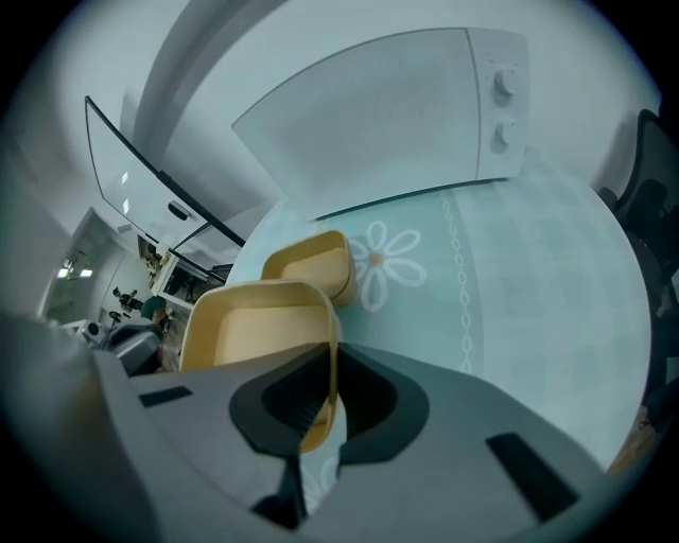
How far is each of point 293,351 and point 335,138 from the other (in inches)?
10.58

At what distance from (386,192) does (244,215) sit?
1119 millimetres

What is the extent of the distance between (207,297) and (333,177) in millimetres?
261

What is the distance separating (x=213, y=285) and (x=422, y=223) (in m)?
2.881

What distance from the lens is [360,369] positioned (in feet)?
0.266

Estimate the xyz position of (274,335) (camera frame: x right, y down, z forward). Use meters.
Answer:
(-0.064, 0.068, 0.146)

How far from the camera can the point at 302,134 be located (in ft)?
0.639

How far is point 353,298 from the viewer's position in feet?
0.754

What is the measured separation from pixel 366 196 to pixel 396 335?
0.803ft

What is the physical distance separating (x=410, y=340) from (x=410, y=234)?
16.1cm

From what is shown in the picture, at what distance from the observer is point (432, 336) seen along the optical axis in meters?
0.164

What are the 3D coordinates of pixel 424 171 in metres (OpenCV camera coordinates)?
(0.144, -0.162, 0.226)

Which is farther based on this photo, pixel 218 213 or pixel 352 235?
pixel 218 213

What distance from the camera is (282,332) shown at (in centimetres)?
14.6

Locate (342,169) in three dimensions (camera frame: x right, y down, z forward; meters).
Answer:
(0.006, -0.166, 0.244)

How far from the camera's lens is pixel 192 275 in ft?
7.590

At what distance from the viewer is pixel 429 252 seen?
0.708 ft

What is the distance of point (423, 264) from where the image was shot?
0.694 feet

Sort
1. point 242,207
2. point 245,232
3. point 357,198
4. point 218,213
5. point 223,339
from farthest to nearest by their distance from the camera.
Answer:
point 245,232 > point 218,213 > point 242,207 > point 357,198 > point 223,339

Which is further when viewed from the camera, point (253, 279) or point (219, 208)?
point (219, 208)

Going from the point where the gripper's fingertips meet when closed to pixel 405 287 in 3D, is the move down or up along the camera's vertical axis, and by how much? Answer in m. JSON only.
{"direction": "up", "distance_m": 0.025}

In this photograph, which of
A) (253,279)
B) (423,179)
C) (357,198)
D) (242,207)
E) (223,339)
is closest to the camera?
(223,339)

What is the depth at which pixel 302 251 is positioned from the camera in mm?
279

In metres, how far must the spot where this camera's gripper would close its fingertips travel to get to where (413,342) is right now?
0.121

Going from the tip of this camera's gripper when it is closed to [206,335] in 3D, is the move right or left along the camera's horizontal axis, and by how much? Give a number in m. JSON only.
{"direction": "left", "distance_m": 0.144}

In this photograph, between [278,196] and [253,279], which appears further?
[278,196]

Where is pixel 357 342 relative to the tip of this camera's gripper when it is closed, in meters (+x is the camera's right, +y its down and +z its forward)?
(0.031, 0.046, 0.095)
